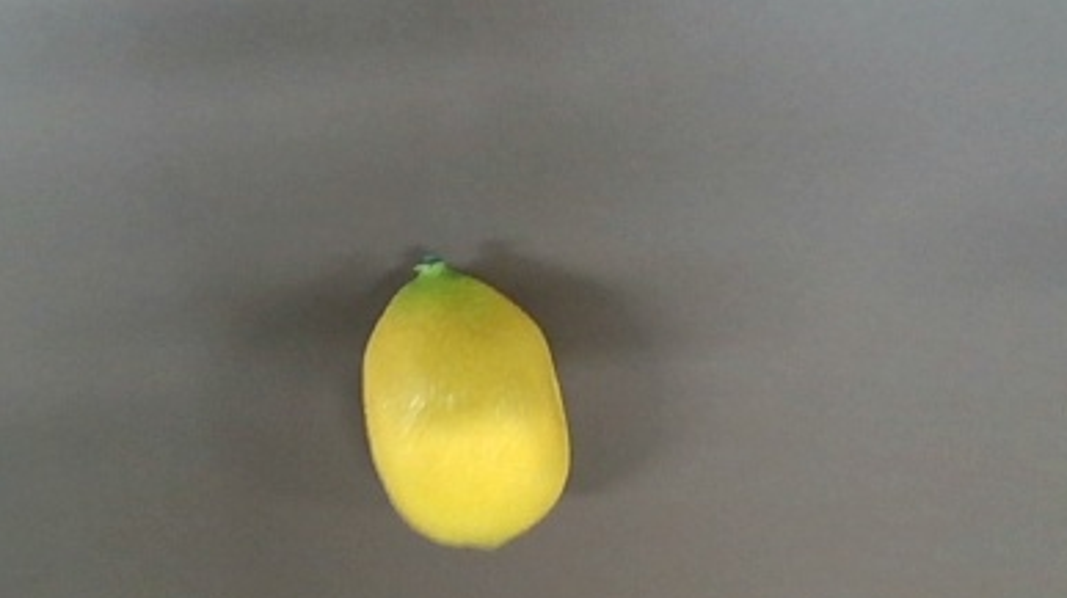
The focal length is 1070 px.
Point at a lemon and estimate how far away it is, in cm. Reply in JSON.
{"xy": [467, 420], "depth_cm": 31.8}
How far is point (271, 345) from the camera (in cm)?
37.8
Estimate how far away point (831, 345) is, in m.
0.36
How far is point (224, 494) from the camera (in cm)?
40.0
